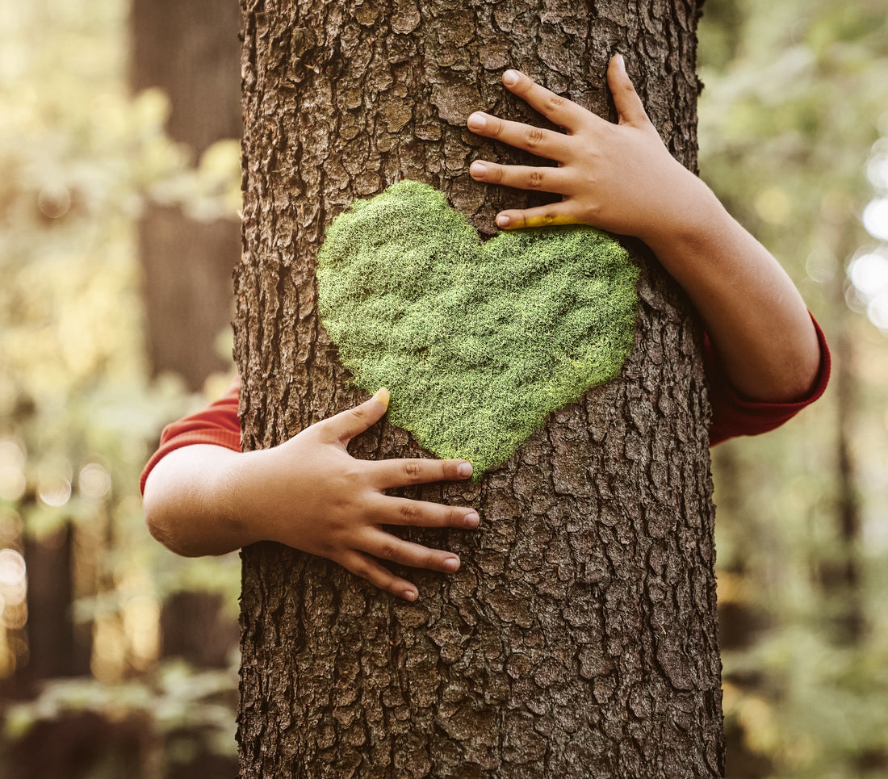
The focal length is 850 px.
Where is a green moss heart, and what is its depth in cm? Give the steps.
Location: (471, 320)
Endpoints: (320, 280), (623, 357)
Apparent span = √((623 − 320)² + (357 − 280)²) = 313 px
Physical span ≈ 20.0 cm
Depth = focal length × physical span ÷ apparent span = 850 × 20.0 ÷ 313 = 54.3 cm
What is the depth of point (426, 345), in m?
0.54
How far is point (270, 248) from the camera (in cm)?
59.6
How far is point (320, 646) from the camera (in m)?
0.56
